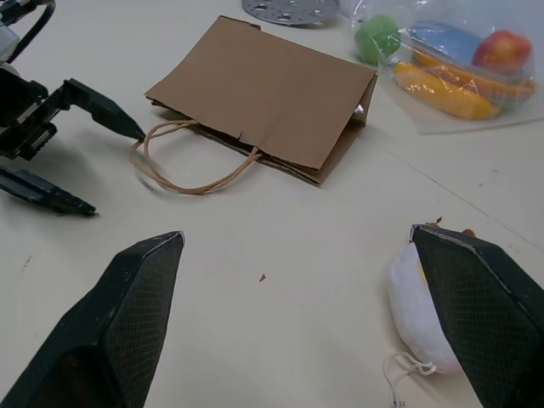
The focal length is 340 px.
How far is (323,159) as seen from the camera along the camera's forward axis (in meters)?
0.313

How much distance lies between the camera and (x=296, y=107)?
1.121ft

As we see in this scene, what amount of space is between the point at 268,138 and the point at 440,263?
255 millimetres

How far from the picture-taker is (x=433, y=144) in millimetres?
402

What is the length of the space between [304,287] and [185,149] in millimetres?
178

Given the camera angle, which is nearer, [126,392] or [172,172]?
[126,392]

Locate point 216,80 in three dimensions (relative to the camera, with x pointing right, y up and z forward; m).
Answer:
(-0.055, 0.133, 0.359)

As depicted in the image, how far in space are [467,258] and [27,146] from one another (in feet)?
0.965

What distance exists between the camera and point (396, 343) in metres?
0.217

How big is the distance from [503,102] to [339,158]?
291mm

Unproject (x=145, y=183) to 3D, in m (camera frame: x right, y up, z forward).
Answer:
(-0.104, 0.019, 0.287)

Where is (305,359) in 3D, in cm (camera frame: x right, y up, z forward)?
(2.3, -9.3, 20.3)

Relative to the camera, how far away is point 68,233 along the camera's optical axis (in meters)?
0.242

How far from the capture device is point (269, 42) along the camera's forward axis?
378mm

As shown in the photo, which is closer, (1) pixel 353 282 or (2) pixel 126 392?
(2) pixel 126 392

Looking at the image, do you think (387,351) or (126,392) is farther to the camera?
(387,351)

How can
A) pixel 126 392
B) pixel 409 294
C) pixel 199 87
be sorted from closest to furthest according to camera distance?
pixel 126 392 < pixel 409 294 < pixel 199 87

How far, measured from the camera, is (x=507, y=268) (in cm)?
6.9

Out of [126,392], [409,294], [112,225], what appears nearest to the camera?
[126,392]

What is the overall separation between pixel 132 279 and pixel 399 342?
0.202 metres

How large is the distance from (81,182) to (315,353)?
0.225 metres

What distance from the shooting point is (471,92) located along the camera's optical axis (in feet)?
1.477

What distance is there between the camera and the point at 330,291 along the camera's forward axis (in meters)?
0.239
